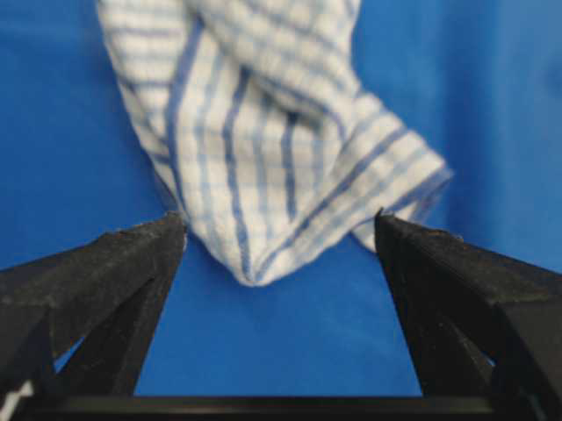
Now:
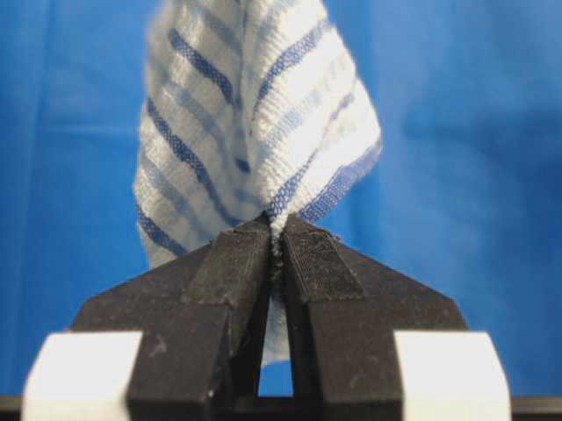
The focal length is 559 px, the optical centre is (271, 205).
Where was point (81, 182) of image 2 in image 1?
out of view
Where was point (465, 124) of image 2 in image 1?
out of view
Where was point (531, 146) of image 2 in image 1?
out of view
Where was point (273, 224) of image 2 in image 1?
moved
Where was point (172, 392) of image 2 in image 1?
on the gripper
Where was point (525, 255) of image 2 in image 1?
out of view
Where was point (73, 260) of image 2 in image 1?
out of view
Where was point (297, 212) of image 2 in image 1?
moved
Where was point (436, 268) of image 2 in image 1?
out of view
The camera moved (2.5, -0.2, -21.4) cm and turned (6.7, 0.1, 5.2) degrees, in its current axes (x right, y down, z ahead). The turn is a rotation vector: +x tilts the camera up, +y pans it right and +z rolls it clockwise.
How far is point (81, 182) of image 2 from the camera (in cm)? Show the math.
Match in image 1: out of view, so can't triangulate
Estimated depth ~ 49.6 cm
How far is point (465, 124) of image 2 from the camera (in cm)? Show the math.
Match in image 1: out of view, so can't triangulate
Estimated depth ~ 53.3 cm
